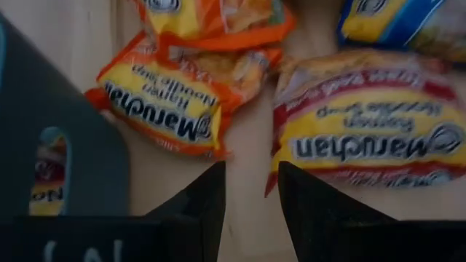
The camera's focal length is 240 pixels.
Say right or left: which way should the red-print packet @ [364, 142] move to be centred horizontally in this photo?
Left.
where is the orange-print packet @ [171, 109] relative to the red-print packet @ [364, 142] in camera left/right, up/down, forward/back terms? Answer in centimeters.
Left: 11.6 cm, up: 2.1 cm and forward: 2.0 cm.
